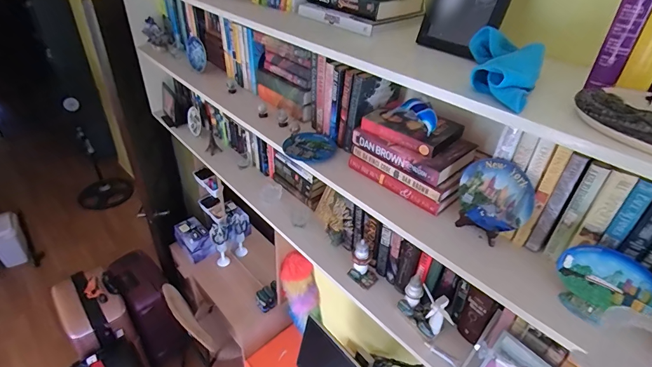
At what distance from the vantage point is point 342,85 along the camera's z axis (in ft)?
2.92

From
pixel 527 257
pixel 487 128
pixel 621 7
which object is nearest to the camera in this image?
pixel 621 7

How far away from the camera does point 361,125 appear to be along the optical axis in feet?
2.78

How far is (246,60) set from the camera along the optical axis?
1167 millimetres

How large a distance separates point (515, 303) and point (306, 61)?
0.76 metres

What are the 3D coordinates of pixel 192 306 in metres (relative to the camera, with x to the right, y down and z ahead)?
(-0.764, 0.702, 2.113)

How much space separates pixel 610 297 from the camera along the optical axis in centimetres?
57.7

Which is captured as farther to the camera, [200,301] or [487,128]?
[200,301]

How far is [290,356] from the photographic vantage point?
1.84 metres

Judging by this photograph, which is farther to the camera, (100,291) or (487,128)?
(100,291)

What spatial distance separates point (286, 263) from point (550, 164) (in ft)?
4.24

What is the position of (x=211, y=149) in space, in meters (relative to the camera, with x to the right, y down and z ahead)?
(-0.441, -0.132, 1.432)

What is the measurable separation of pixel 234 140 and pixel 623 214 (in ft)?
3.98

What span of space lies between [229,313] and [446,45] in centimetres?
168.7

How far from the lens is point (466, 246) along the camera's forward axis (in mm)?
811

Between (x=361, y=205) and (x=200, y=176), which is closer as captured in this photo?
(x=361, y=205)

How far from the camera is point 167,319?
71.46 inches

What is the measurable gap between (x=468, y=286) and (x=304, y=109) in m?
0.63

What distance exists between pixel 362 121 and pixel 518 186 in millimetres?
353

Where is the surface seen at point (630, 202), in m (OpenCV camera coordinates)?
(0.463, 0.029, 0.563)

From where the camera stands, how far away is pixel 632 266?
22.40 inches

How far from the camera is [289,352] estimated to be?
1.85 metres

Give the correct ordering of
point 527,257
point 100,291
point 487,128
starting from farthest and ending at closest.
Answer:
point 100,291, point 487,128, point 527,257
